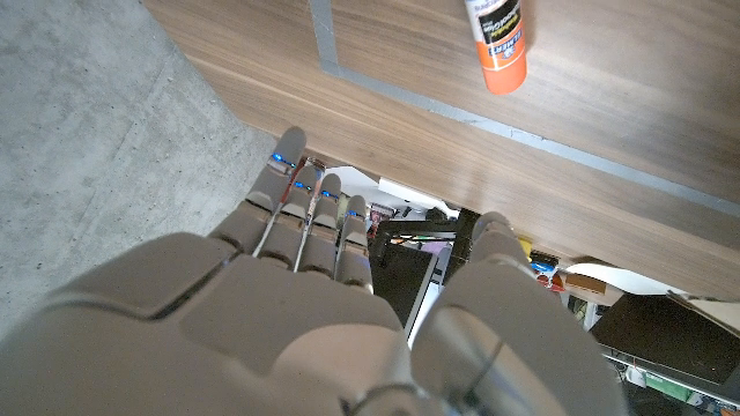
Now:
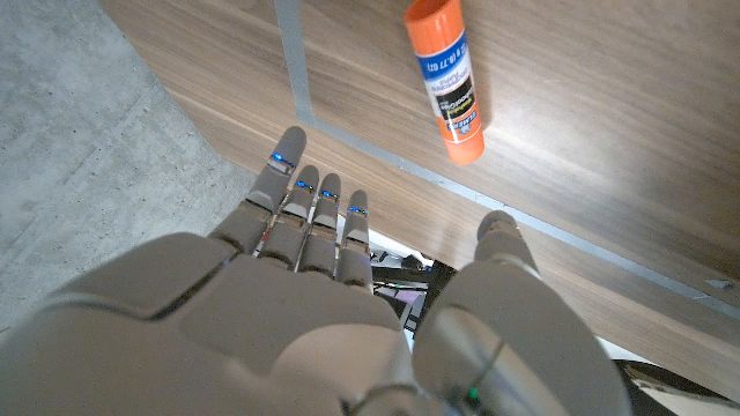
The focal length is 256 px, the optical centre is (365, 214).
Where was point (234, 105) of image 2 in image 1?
[254, 64]
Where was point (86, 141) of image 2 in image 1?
[123, 116]
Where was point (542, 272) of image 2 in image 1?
[578, 210]
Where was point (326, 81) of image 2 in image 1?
[352, 21]
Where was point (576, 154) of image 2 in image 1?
[631, 68]
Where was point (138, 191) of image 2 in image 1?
[174, 163]
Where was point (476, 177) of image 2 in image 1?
[514, 110]
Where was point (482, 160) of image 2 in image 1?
[522, 89]
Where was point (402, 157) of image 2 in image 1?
[433, 98]
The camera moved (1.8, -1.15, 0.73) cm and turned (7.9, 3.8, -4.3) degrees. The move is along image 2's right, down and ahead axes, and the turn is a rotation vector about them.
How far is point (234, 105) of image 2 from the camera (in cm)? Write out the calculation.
Match in image 1: (254, 64)
Lens distortion: small, but non-square pixels can throw off triangulation
Depth ≈ 31.7 cm
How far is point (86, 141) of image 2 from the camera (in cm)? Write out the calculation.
Match in image 1: (123, 116)
Lens distortion: small, but non-square pixels can throw off triangulation
Depth ≈ 29.9 cm
